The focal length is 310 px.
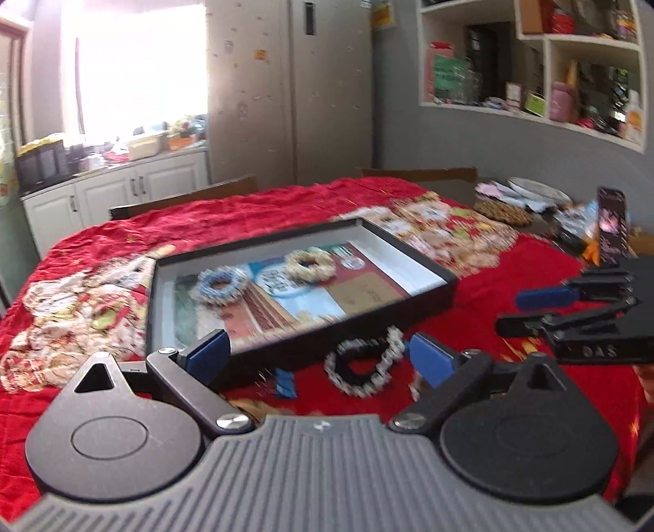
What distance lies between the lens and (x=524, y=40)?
0.682 meters

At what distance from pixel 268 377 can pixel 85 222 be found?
194.8 cm

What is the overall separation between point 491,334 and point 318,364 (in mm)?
184

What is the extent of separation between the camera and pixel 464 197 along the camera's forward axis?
2.516ft

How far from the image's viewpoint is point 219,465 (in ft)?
0.145

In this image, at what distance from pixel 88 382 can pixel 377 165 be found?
1851mm

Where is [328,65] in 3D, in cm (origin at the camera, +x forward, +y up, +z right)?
(137.3, 102.7, 2.7)

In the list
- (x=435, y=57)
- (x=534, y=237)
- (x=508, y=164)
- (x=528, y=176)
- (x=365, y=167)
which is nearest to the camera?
(x=534, y=237)

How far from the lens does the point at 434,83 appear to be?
46.62 inches

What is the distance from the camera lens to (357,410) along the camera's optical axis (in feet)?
0.713

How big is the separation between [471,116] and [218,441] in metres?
1.361

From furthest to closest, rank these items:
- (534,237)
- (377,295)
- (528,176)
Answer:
(528,176)
(534,237)
(377,295)

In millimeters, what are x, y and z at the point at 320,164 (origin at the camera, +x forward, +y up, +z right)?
(1597, 517, -18)

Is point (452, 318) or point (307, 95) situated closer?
point (452, 318)

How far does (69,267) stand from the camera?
0.426 meters

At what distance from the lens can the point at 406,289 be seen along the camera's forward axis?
13.93 inches

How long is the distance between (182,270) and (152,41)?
2214 mm

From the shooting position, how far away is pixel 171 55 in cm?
161.7

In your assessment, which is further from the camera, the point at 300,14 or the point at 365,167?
the point at 365,167

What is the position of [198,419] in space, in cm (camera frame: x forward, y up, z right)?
(6.1, -3.8, -3.0)

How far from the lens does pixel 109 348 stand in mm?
268

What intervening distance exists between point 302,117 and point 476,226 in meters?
1.213

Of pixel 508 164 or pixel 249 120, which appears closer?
pixel 508 164
